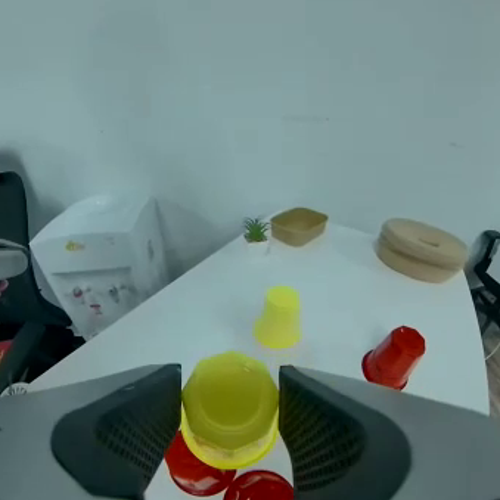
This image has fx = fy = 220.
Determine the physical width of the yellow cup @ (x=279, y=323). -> 5.7 centimeters.
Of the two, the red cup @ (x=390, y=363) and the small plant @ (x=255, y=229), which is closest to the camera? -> The red cup.
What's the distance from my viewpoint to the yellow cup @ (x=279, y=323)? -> 30.2 centimeters.
